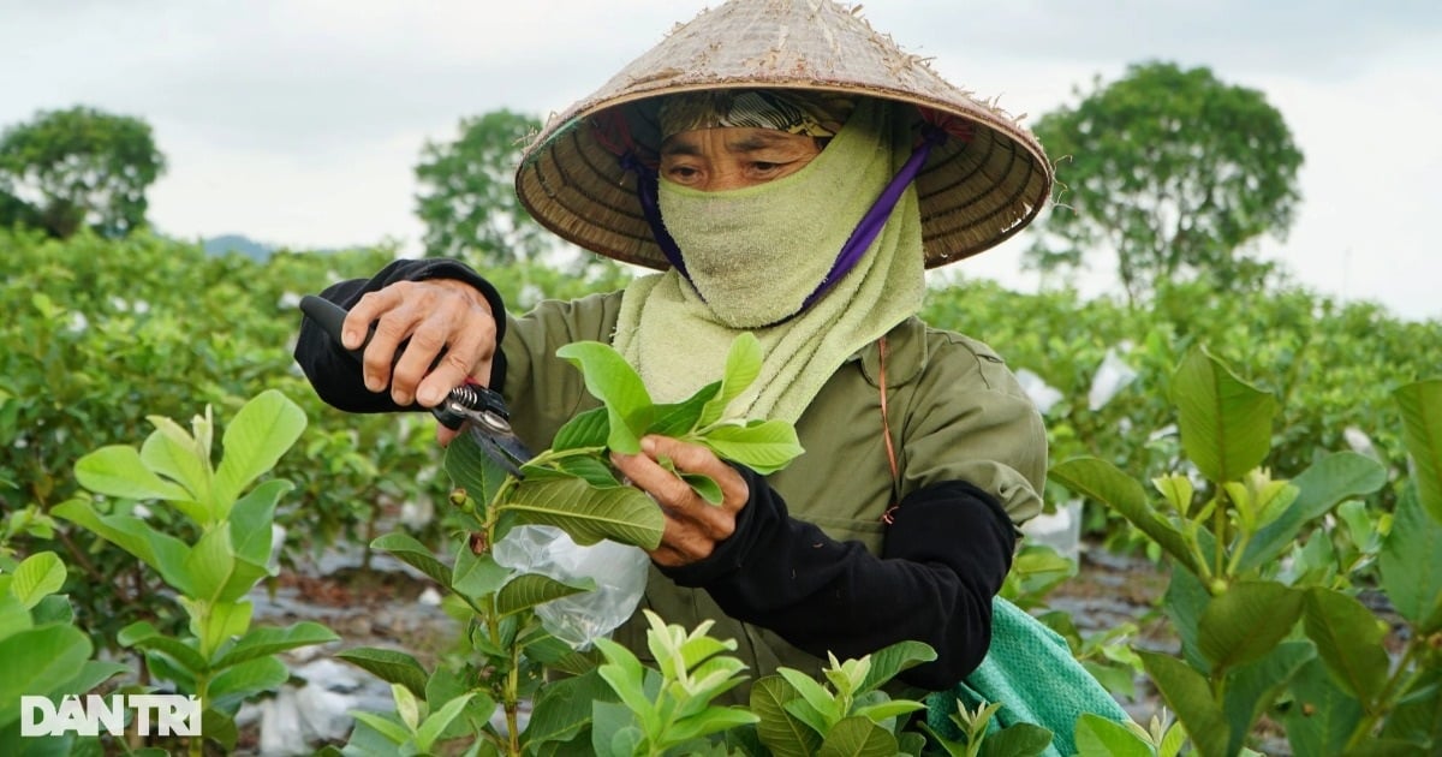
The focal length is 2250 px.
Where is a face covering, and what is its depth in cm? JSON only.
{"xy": [778, 274], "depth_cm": 185.0}
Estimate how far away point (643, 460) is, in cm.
136.0
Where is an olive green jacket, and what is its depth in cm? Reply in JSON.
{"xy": [835, 440], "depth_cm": 183.4}
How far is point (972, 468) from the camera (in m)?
1.73
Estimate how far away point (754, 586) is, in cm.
151.7
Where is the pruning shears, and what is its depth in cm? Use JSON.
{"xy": [453, 404], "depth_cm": 154.1}
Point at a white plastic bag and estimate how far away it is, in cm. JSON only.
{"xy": [578, 564], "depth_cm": 161.9}
